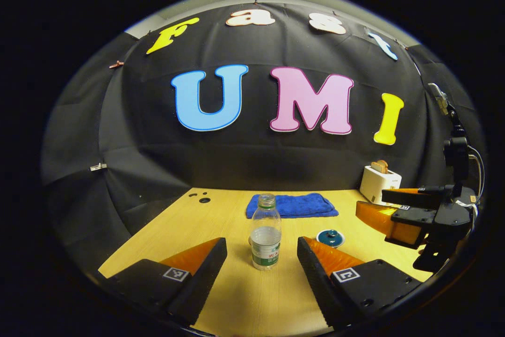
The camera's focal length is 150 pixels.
Edge to edge, the bottle spans 5.4 centimeters.
